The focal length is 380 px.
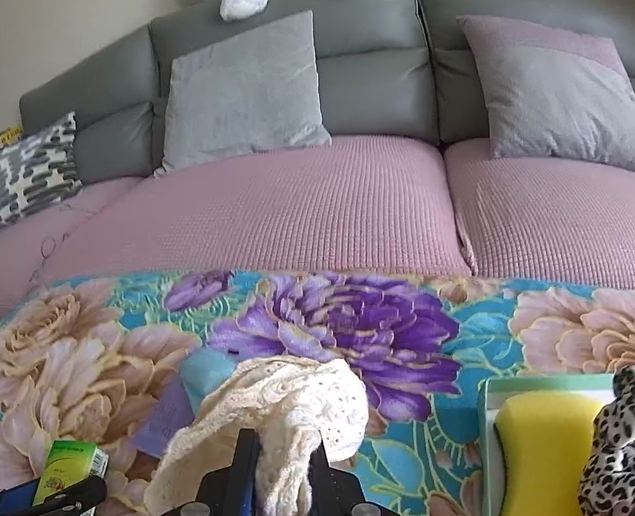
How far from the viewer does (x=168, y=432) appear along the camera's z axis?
21.3cm

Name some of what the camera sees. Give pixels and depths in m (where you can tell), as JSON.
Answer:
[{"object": "green-rimmed tray", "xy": [491, 399], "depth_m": 0.186}, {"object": "leopard-print cloth", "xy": [621, 460]}, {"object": "cream lace cloth", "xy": [304, 399]}, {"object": "yellow sponge", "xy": [542, 460], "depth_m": 0.146}]

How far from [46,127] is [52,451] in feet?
4.688

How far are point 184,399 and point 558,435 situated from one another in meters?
0.234

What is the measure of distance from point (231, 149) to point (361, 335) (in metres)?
0.595

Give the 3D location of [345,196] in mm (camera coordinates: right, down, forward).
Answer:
(40, -85, 517)

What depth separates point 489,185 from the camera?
0.535 metres

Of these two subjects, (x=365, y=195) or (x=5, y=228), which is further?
(x=5, y=228)

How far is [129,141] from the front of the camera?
1.020 metres

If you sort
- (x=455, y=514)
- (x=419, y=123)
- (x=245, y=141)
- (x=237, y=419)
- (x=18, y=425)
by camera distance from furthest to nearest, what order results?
(x=419, y=123), (x=245, y=141), (x=18, y=425), (x=455, y=514), (x=237, y=419)

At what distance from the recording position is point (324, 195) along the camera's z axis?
1.722 feet

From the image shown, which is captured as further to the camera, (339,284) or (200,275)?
(200,275)

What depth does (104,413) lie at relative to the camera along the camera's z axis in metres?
0.251

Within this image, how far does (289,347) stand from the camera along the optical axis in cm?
28.7

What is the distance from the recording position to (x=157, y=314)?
0.350m

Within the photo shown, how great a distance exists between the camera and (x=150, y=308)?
1.183 feet

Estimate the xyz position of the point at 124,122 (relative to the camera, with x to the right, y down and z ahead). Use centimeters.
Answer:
(-58.2, -46.1, 102.5)

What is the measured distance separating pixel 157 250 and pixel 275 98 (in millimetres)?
449
